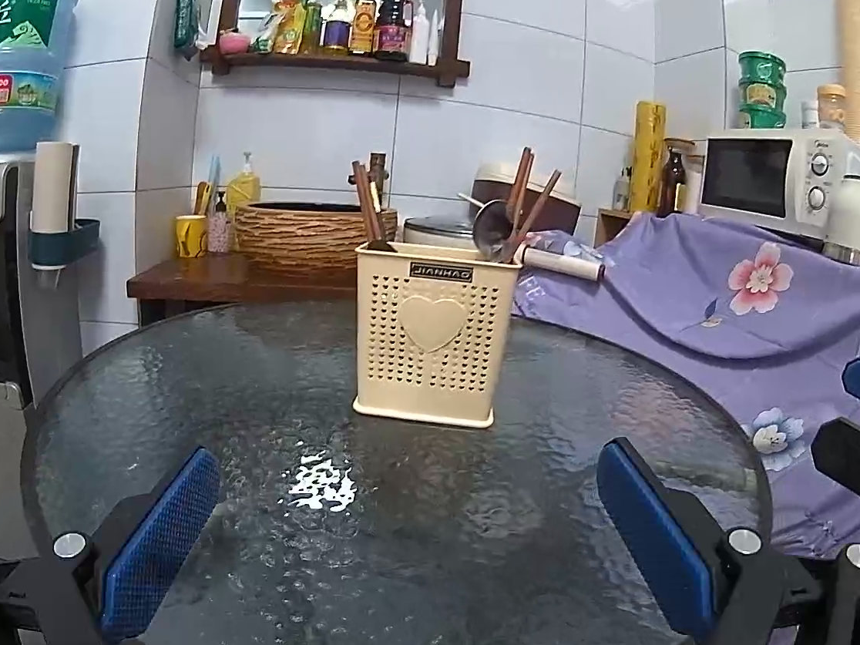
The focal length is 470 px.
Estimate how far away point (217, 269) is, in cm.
102.8
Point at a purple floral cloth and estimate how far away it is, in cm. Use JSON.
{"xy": [746, 314], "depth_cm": 77.2}
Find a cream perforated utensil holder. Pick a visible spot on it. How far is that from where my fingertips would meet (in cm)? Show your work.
Where the fingertips would meet: pixel (408, 431), depth ≈ 13.1 cm
Cream perforated utensil holder: pixel (433, 307), depth ≈ 40.8 cm
Ahead = object depth - fingertip depth = 40.8 - 13.1 = 27.7 cm
Right of the fingertips ≈ 2.1 cm
Down from the fingertips ≈ -3.6 cm
Straight-line distance = sqrt(ahead^2 + right^2 + down^2) = sqrt(27.7^2 + 2.1^2 + (-3.6)^2) = 28.0 cm
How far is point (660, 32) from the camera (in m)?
1.301
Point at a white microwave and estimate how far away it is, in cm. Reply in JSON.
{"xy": [771, 178], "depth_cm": 83.4}
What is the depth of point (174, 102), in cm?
102.2
